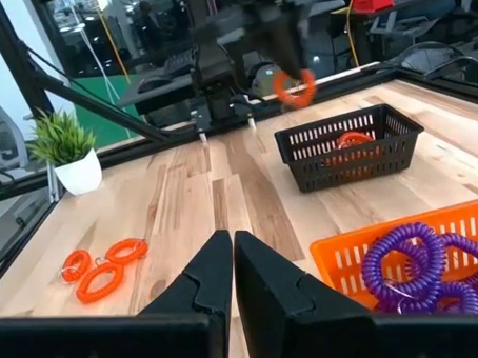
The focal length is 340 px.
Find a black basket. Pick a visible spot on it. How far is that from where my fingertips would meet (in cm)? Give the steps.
Where the fingertips would meet: pixel (237, 242), depth ≈ 10.9 cm
Black basket: pixel (325, 166), depth ≈ 40.6 cm
Forward = object depth - fingertip depth = 40.6 - 10.9 = 29.7 cm
Right of the fingertips ≈ 13.4 cm
Down from the fingertips ≈ -4.0 cm
Distance = √(forward² + right² + down²) = √(29.7² + 13.4² + (-4.0)²) = 32.8 cm
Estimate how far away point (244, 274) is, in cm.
8.6
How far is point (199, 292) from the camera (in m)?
0.07
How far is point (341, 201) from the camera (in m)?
0.40
